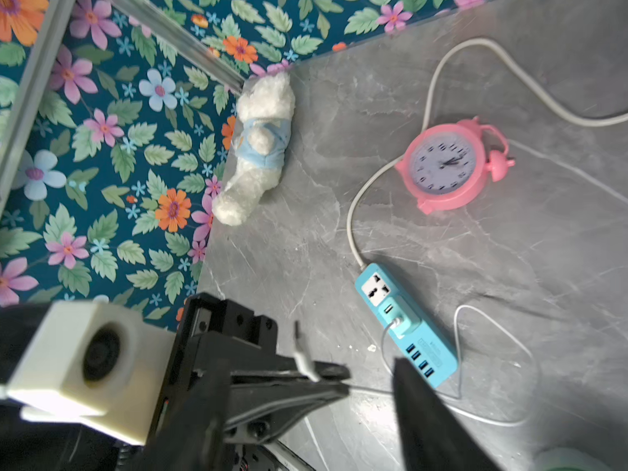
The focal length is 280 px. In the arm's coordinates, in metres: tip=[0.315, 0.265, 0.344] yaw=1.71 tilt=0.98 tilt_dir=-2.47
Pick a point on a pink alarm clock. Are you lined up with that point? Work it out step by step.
Pink alarm clock: pixel (444, 167)
Going straight down, the gripper lands at: (466, 337)
Offset right in the image ≈ 0.012 m (measured parallel to the ground, though from here the point appears left of the landing spot)
Offset up in the image ≈ 0.196 m
Image right, in the arm's axes = (cos(yaw), sin(yaw)) = (cos(1.71), sin(1.71)) = (-0.139, 0.990)
Image up, in the arm's axes = (-sin(yaw), cos(yaw)) = (-0.990, -0.139)
Move = offset right × image right + offset up × image up = 0.012 × (-0.139, 0.990) + 0.196 × (-0.990, -0.139) = (-0.196, -0.015) m
Target = tip + move = (0.315, 0.265) + (-0.196, -0.015) = (0.119, 0.250) m
Distance to move = √((-0.196)² + (-0.015)²) = 0.197 m
Lined up (within 0.02 m)? 0.197 ≥ 0.02, so no
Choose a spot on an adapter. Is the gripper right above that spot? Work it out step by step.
Adapter: pixel (419, 338)
Going straight down, the gripper lands at: (466, 337)
Offset right in the image ≈ -0.048 m
Offset up in the image ≈ -0.002 m
Image right, in the arm's axes = (cos(yaw), sin(yaw)) = (cos(1.71), sin(1.71)) = (-0.139, 0.990)
Image up, in the arm's axes = (-sin(yaw), cos(yaw)) = (-0.990, -0.139)
Move = offset right × image right + offset up × image up = -0.048 × (-0.139, 0.990) + (-0.002) × (-0.990, -0.139) = (0.009, -0.047) m
Target = tip + move = (0.315, 0.265) + (0.009, -0.047) = (0.324, 0.218) m
Distance to move = √(0.009² + (-0.047)²) = 0.048 m
Lined up (within 0.02 m)? 0.048 ≥ 0.02, so no
